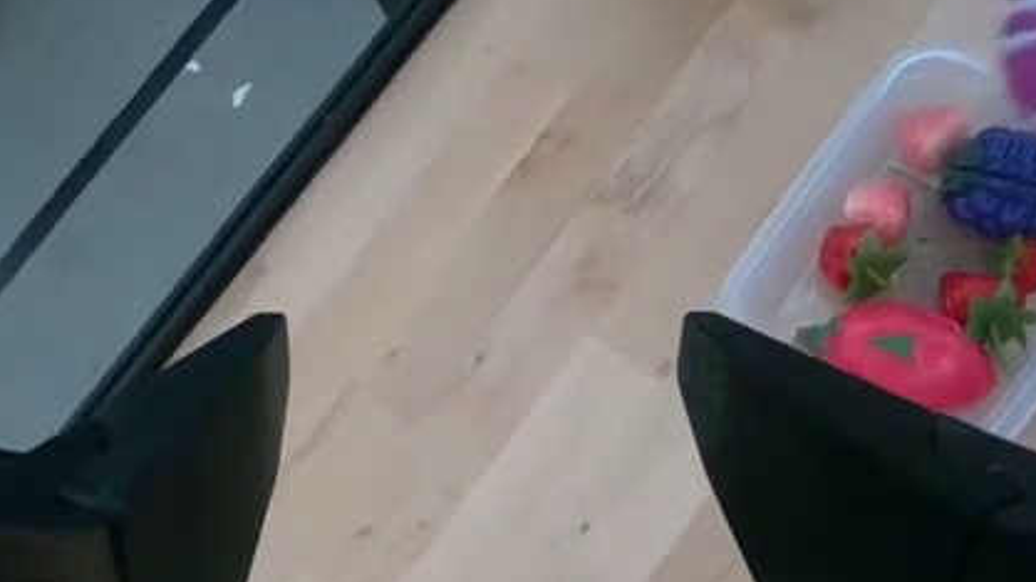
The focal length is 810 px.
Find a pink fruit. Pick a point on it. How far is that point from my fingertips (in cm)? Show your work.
Where the fingertips would meet: at (492, 354), depth ~ 11.0 cm
Pink fruit: at (933, 125), depth ~ 37.8 cm
Forward = object depth - fingertip depth = 37.8 - 11.0 = 26.8 cm
Right of the fingertips ~ 23.4 cm
Down from the fingertips ~ -6.2 cm
Distance = sqrt(forward**2 + right**2 + down**2) = sqrt(26.8**2 + 23.4**2 + (-6.2)**2) = 36.1 cm
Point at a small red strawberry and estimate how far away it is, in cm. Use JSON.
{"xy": [1019, 258], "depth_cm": 34.8}
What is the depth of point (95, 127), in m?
1.861
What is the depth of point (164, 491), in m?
0.067
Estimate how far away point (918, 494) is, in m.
0.063
